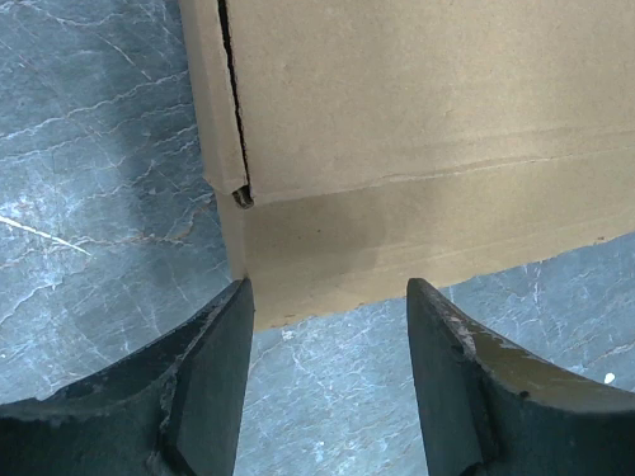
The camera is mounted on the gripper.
**Question:** What distance is the surface at (x=553, y=385) from the camera at, in millimeters?
**Answer:** 72 mm

**Question:** How far does the camera sit from the surface at (x=417, y=462), in millimeters?
**Answer:** 242 mm

**Question:** The surface at (x=38, y=368) is how far from the surface at (x=255, y=94), in millimeters?
**Answer:** 128 mm

**Question:** From where this photo was taken, how far away is the surface at (x=351, y=433), in millimeters?
**Answer:** 226 mm

**Question:** Which is the more faraway one, the surface at (x=255, y=94) or the surface at (x=38, y=368)?
**Answer:** the surface at (x=38, y=368)

**Question:** depth from camera for the surface at (x=276, y=301)
(in millimeters)
**Answer:** 164 mm

